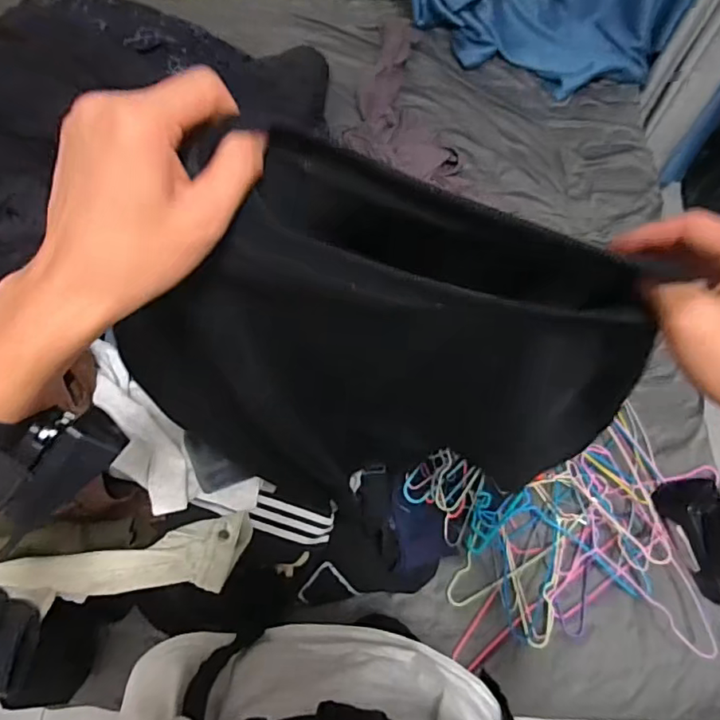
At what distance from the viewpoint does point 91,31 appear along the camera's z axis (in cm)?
102.1

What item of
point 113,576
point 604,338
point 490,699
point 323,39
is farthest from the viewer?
point 323,39

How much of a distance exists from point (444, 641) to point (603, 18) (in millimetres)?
1676

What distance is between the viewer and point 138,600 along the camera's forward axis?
3.175 ft

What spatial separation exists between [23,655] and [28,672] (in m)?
0.041

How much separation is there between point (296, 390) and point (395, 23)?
1.446 metres

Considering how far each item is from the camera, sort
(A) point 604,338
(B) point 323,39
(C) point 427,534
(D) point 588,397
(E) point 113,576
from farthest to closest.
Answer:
(B) point 323,39 → (C) point 427,534 → (E) point 113,576 → (D) point 588,397 → (A) point 604,338

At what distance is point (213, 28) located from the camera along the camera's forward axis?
1.533 m

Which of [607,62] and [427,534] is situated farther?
[607,62]

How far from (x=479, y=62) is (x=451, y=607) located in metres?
1.396

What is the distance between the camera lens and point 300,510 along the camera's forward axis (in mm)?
871

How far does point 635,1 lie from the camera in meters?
1.447

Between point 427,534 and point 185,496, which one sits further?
point 427,534

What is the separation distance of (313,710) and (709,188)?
6.550 ft

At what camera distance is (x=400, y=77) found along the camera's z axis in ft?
4.619

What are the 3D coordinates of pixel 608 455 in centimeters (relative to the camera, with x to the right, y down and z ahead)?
(51.2, 19.6, 108.7)

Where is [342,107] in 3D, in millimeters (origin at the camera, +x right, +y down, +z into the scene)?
(-46, -682, 1421)

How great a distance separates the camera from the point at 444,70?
4.856 feet

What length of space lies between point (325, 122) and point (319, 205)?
1243 millimetres

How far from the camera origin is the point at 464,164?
1388 mm

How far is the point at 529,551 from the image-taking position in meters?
1.021

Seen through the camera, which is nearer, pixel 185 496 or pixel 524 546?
pixel 185 496

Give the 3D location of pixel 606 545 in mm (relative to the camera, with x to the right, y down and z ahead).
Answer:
(470, 355, 1005)
